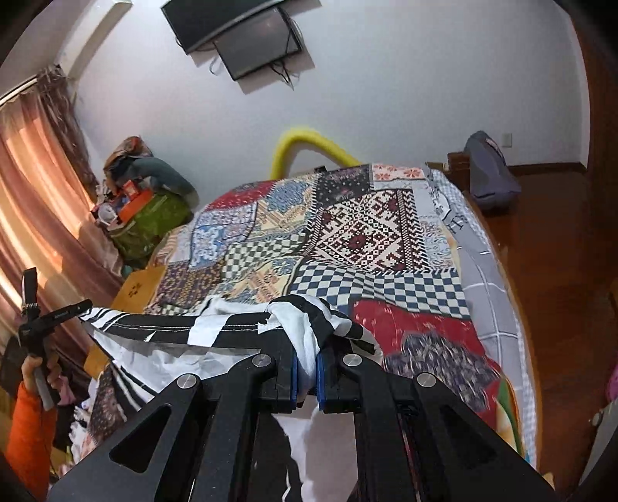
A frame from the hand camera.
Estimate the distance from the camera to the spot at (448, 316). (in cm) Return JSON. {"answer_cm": 23.4}
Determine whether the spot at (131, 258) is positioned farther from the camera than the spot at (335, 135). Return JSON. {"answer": true}
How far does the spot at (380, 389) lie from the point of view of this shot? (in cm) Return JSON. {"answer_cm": 6.2}
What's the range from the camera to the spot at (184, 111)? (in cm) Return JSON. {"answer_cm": 114.3}
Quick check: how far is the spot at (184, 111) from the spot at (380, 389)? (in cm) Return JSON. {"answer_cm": 161.1}
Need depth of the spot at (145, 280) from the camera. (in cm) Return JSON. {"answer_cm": 77.6}
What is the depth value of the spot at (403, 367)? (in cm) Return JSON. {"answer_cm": 18.6}
